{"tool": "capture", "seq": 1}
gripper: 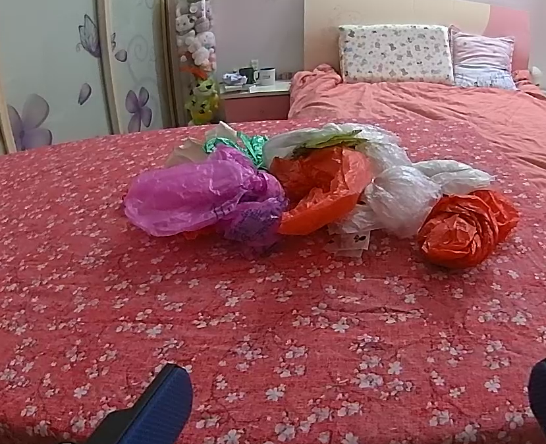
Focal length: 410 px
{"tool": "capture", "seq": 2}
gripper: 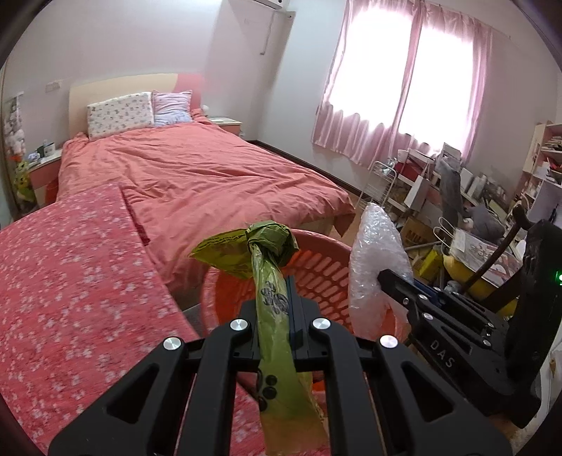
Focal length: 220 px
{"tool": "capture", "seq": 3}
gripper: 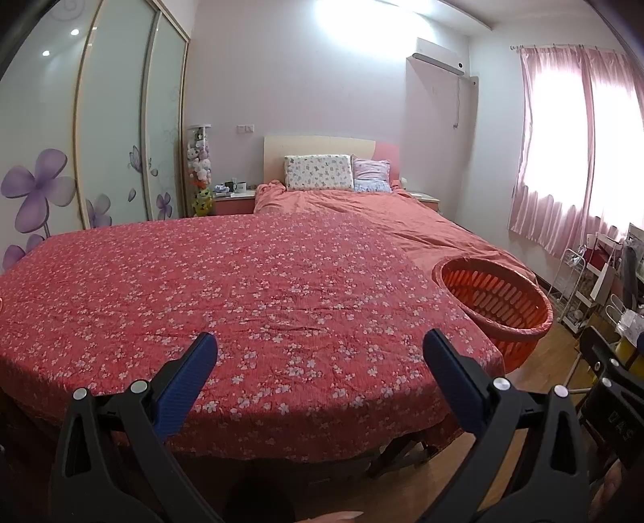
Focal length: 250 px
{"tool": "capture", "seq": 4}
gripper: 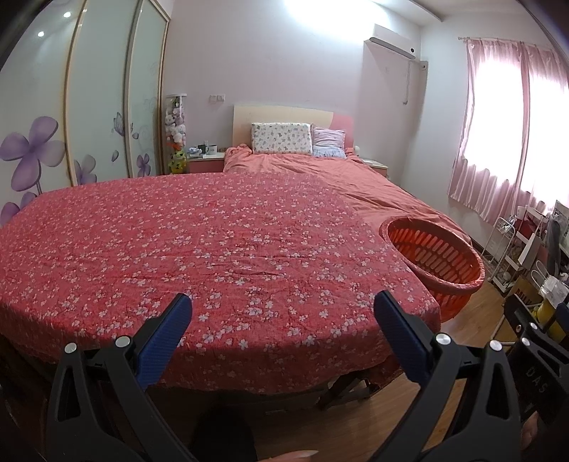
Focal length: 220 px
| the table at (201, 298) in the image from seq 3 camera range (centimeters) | 31.6 |
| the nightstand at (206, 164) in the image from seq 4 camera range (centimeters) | 211.7 |
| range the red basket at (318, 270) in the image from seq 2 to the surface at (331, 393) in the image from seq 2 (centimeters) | 36.2 |
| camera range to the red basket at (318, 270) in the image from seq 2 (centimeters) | 40.5 |
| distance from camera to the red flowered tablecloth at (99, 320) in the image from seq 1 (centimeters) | 28.0 |
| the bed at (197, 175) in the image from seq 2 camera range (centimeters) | 100.3 |
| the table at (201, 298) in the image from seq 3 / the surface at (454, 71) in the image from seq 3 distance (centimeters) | 360.2 |
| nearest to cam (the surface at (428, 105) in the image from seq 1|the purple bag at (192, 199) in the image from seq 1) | purple bag at (192, 199) in the image from seq 1 |
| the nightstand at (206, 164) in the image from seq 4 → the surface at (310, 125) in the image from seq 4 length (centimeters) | 127.7 |
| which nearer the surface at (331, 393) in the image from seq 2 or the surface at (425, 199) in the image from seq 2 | surface at (331, 393) in the image from seq 2 |
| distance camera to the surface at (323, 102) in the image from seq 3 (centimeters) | 223.2 |
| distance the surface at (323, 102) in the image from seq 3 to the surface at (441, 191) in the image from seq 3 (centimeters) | 190.9 |
